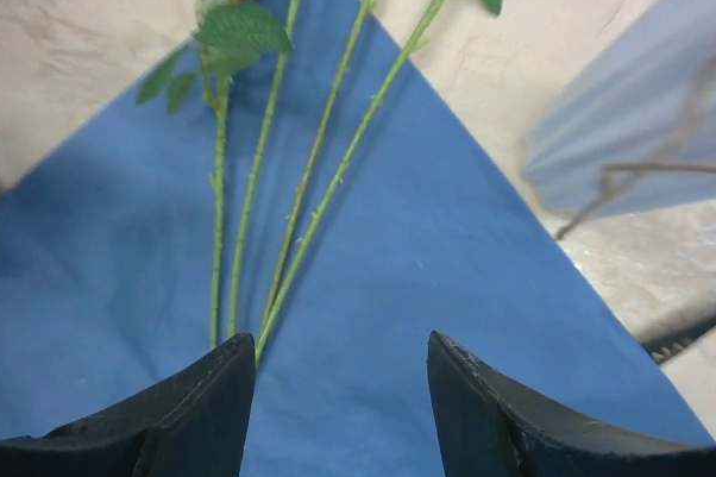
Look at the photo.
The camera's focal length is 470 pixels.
If the camera wanted to lean toward the broad leaf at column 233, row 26, which way would it lean, left or right?

left

Could the gripper sweep through the whole right half of the photo and hit the broad leaf?

no

